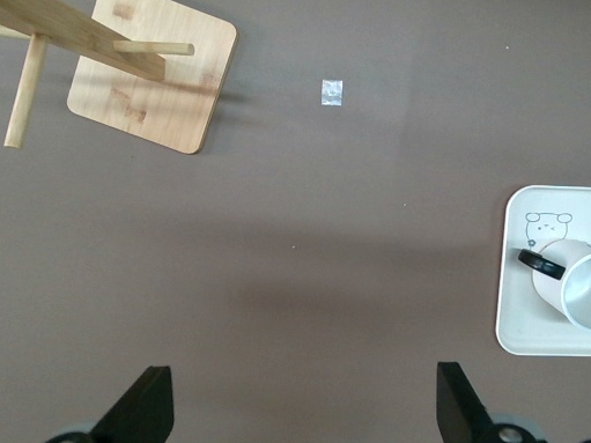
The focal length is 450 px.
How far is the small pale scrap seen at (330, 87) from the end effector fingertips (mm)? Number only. 420
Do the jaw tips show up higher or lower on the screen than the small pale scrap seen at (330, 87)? lower
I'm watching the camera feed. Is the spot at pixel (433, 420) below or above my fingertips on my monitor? below
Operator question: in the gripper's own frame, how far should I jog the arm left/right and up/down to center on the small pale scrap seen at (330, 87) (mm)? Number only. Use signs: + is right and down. [3, -169]
